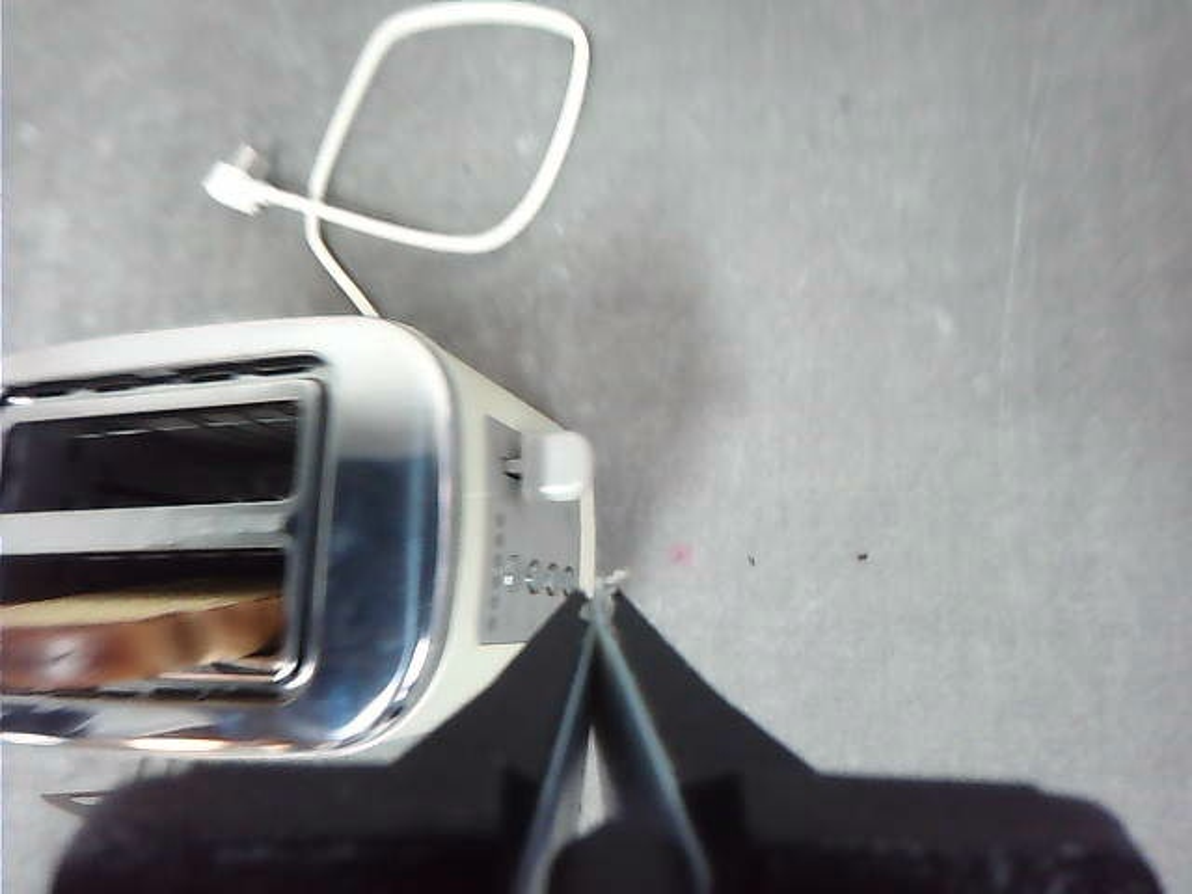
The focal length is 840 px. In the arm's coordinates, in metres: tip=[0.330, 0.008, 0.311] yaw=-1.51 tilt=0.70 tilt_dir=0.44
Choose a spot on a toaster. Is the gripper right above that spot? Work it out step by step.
Toaster: pixel (325, 457)
Going straight down, the gripper lands at: (788, 658)
Gap right in the picture ≈ -0.140 m
Gap up in the picture ≈ 0.063 m
Picture right, in the arm's axes = (cos(yaw), sin(yaw)) = (cos(-1.51), sin(-1.51)) = (0.061, -0.998)
Picture up, in the arm's axes = (-sin(yaw), cos(yaw)) = (0.998, 0.061)
Move = gap right * picture right + gap up * picture up = -0.140 * (0.061, -0.998) + 0.063 * (0.998, 0.061) = (0.054, 0.144) m
Target = tip + move = (0.330, 0.008) + (0.054, 0.144) = (0.384, 0.152) m
Length of the move = sqrt(0.054^2 + 0.144^2) = 0.154 m
Lined up (within 0.02 m)? 0.154 >= 0.02, so no
